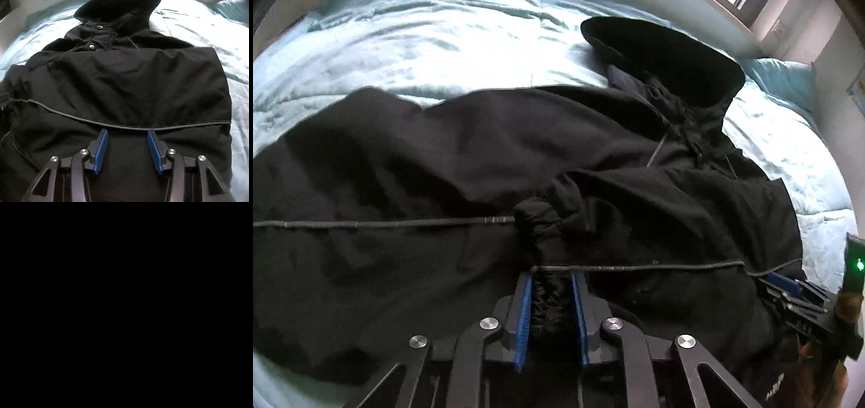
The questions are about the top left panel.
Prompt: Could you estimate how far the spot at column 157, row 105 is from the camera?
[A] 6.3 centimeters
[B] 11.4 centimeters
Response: [B] 11.4 centimeters

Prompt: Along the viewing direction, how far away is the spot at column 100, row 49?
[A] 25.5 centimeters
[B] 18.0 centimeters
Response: [B] 18.0 centimeters

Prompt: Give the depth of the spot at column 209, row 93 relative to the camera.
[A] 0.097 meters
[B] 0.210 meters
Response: [A] 0.097 meters

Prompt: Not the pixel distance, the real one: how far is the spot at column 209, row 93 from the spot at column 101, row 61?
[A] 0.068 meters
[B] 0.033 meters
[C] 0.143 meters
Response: [C] 0.143 meters

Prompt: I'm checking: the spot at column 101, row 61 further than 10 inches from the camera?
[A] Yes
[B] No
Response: [B] No

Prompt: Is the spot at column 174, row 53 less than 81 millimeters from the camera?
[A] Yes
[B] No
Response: [B] No

